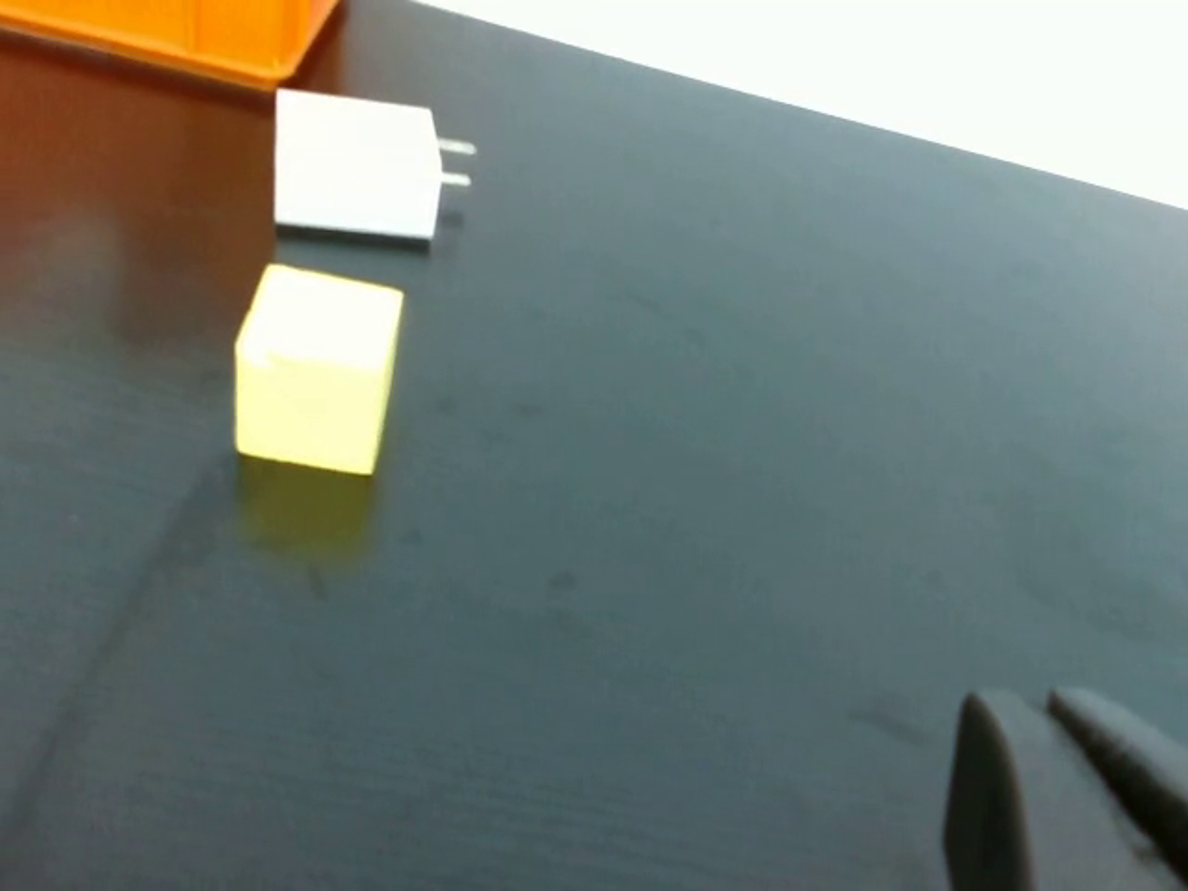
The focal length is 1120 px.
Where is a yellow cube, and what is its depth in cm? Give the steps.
Pixel: (316, 348)
Endpoints: (296, 462), (329, 276)
Apparent size = sqrt((329 - 296)^2 + (462 - 276)^2) = 189 px
Actual size ≈ 4.9 cm
Distance = focal length * actual size / apparent size = 1120 * 4.9 / 189 = 29.0 cm
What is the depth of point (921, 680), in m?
0.287
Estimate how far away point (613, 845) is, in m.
0.233
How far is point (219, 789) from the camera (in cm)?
22.2
